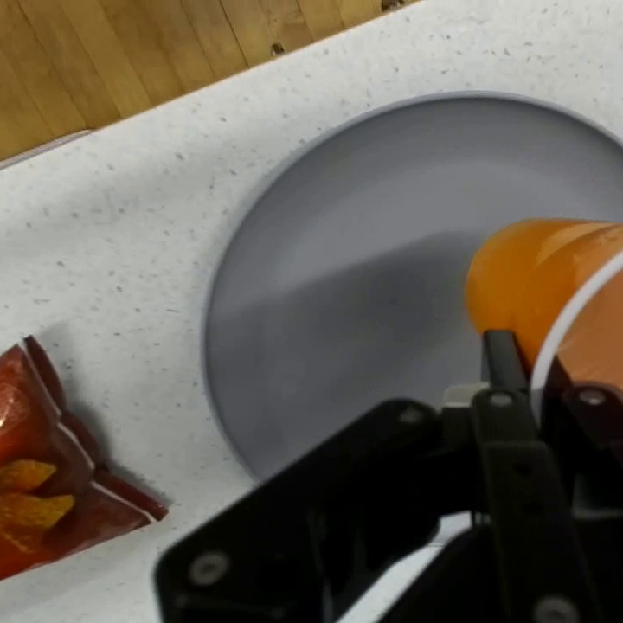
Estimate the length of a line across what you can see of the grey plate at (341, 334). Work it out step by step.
Actual size ~ 23.0 cm
Opposite edges: (215, 409), (572, 113)
Size in the image = sqrt((572 - 215)**2 + (409 - 113)**2) = 464 px
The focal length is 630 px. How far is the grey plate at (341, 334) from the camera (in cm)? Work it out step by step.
Distance from the camera = focal length * actual size / size in the image = 630 * 23.0 / 464 = 31.2 cm
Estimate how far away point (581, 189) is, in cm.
31.8
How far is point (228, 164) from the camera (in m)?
0.29
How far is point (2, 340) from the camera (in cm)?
31.2
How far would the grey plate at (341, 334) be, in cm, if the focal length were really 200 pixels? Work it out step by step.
Distance from the camera = focal length * actual size / size in the image = 200 * 23.0 / 464 = 9.9 cm
